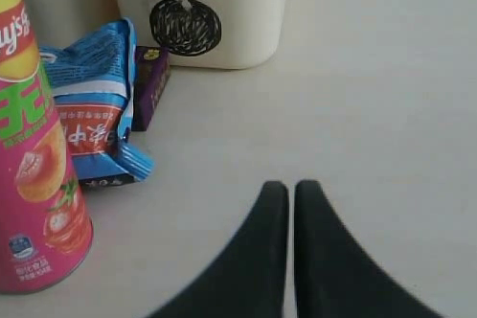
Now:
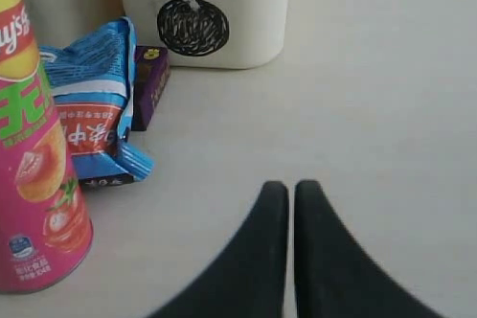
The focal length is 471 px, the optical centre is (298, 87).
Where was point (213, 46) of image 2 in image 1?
[205, 46]
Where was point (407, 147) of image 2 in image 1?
[398, 147]
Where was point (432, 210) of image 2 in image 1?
[421, 210]
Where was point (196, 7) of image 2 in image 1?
[188, 6]
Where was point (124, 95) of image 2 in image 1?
moved
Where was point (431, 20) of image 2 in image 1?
[428, 20]
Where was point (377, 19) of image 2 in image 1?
[374, 19]
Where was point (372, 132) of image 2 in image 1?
[363, 132]
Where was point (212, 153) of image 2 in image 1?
[202, 152]
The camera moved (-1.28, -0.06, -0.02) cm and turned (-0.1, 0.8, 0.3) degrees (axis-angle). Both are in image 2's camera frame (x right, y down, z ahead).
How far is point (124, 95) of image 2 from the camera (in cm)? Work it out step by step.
Match in image 1: it moved, so can't triangulate
Depth by eye ≈ 32.2 cm
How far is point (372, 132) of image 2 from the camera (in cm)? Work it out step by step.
Match in image 1: (363, 132)
Lens distortion: small
Corrected for the turn = (363, 132) rotated by (0.1, -0.8, -0.3) degrees = (357, 131)
Disparity in x = 357 - 372 = -15 px
Pixels from centre = 357 - 298 = 59 px
Depth = (focal length × move right - pixels from centre × move ahead) / disparity = (471 × (-1.28) - 59 × (-0.02)) / (-15) = (-602.88 - (-1.18)) / (-15) = -601.7 / (-15) = 40.1 cm
